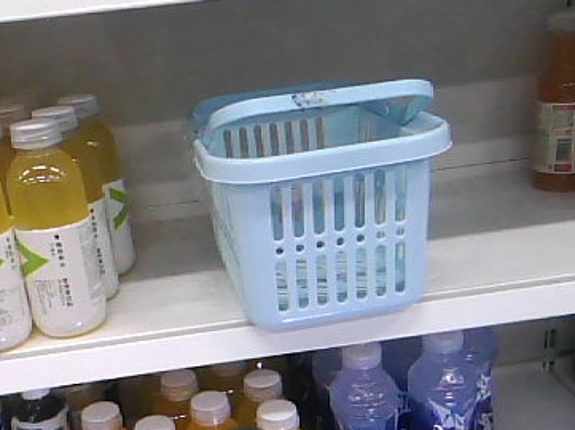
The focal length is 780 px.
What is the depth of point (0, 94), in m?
0.926
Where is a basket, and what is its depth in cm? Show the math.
Position in the image: (324, 203)
Opposite edges: (317, 89), (339, 319)
Apparent size = √((339 − 317)² + (319 − 89)²) = 231 px
Real size ≈ 18.8 cm
Depth = focal length × real size / apparent size = 780 × 18.8 / 231 = 63.5 cm
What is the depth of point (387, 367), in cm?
85.0
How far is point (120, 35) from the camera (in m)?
0.915
